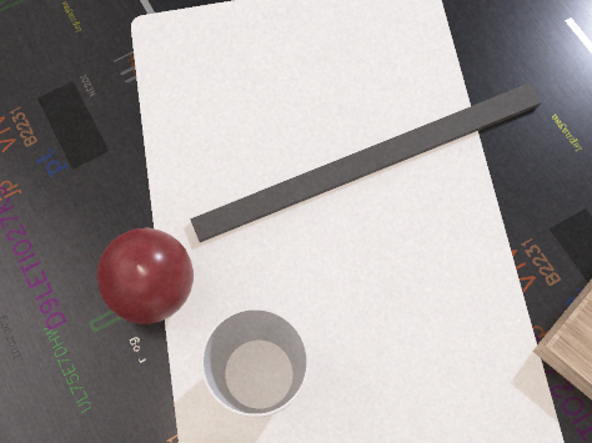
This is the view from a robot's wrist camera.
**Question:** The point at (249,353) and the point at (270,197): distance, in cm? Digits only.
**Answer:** 10.1

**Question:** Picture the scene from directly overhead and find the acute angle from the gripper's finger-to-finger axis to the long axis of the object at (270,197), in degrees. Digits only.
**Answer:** 22

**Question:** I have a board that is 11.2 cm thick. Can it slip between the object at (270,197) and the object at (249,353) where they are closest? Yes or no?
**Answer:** no

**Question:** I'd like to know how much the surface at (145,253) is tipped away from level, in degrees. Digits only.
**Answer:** 16

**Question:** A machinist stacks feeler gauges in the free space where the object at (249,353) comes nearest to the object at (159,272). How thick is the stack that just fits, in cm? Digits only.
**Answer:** 3.3

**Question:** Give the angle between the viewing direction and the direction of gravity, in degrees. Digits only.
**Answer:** 18

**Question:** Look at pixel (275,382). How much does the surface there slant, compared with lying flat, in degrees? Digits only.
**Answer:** 0

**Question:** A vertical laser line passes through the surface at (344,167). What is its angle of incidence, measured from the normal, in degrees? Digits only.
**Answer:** 0

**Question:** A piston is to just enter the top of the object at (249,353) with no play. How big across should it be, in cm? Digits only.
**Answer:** 5.2

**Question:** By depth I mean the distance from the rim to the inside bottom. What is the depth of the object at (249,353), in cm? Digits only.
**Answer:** 6.5

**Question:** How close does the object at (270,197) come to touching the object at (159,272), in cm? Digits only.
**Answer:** 1.8

